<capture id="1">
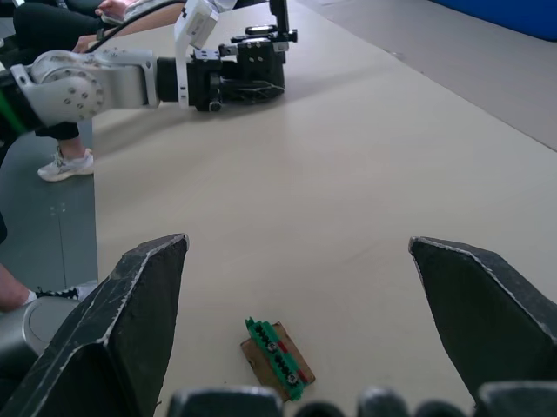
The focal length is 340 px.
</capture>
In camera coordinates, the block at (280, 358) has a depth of 0.192 m.
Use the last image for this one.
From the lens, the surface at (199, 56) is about 0.377 m away.
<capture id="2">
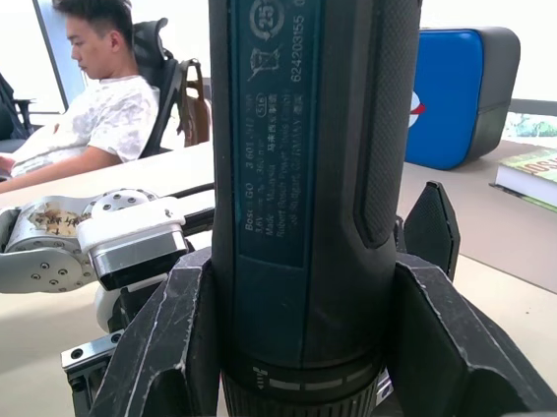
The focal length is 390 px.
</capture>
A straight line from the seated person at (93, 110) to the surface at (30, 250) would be 1.136 m long.
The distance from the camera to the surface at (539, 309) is 0.291 m.
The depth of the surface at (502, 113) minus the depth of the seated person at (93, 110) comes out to -0.632 m.
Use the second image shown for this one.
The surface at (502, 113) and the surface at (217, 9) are 0.651 m apart.
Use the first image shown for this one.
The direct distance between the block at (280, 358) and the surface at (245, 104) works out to 0.311 m.
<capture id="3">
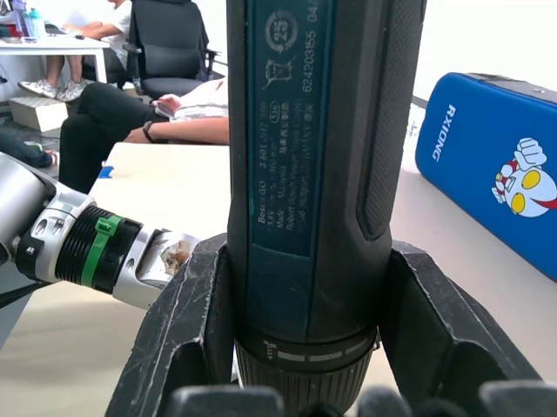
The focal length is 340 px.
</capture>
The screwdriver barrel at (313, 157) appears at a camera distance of 0.059 m.
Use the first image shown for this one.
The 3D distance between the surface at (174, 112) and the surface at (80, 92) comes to 0.105 m.
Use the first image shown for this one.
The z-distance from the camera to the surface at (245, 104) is 0.417 m.
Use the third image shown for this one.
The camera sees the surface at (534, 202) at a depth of 0.440 m.
